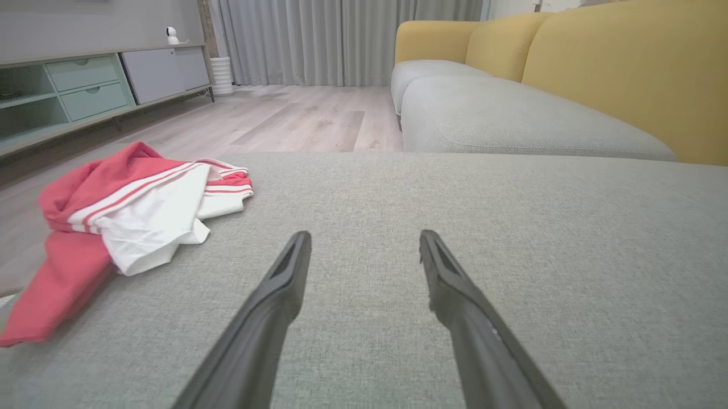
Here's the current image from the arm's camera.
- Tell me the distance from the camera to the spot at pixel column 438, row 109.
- about 32.5in
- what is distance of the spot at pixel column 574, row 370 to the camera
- about 5.9in
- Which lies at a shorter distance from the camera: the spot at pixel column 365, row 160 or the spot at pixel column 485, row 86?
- the spot at pixel column 365, row 160
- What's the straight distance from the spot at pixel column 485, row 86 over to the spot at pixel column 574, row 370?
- about 44.0in
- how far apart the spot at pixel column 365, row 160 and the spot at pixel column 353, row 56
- about 137.0in
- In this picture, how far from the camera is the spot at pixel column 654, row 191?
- about 11.7in
